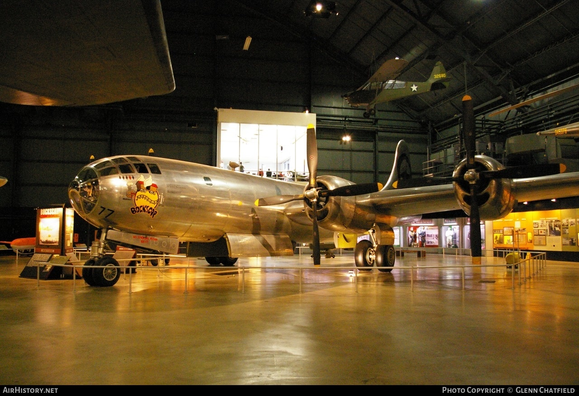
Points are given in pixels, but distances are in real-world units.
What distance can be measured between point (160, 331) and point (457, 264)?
18436 millimetres

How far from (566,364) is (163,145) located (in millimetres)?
32697

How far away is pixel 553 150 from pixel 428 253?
13663 mm

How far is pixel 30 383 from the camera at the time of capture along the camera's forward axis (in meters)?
3.86

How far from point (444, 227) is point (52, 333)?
31982 millimetres

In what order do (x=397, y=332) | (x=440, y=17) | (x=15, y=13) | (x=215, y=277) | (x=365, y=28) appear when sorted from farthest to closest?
(x=365, y=28) > (x=440, y=17) > (x=215, y=277) > (x=397, y=332) > (x=15, y=13)

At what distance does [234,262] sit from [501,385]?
1620 centimetres

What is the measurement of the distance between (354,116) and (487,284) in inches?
1048

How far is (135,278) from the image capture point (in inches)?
570

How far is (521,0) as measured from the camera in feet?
69.8

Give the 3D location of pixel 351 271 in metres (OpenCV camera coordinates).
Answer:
(2.68, 3.18, 16.83)

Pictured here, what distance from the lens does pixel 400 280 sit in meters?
13.9

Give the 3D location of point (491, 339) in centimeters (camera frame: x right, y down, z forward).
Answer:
(299, 209, 577)

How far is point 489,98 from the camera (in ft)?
97.9

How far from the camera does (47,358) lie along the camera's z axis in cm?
470

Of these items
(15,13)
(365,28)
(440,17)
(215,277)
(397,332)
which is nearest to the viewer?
(15,13)

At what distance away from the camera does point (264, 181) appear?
16.5 metres

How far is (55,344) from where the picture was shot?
537cm

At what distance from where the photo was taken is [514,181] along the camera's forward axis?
12.3 metres

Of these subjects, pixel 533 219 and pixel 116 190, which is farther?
pixel 533 219

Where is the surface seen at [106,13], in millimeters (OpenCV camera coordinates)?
(-1340, -1345, 2854)

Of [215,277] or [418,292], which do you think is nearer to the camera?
[418,292]
